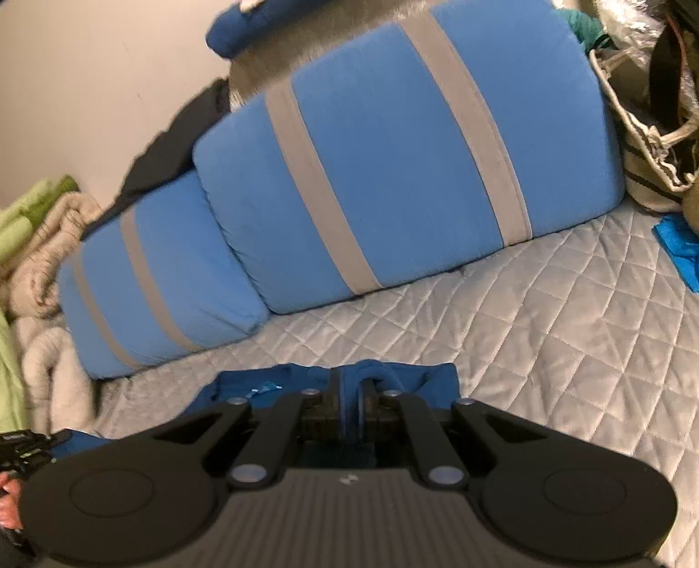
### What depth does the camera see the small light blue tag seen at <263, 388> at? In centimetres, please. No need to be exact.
43 centimeters.

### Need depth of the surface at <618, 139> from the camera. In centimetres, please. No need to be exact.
30 centimeters.

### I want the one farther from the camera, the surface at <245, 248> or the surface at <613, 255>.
The surface at <245, 248>.

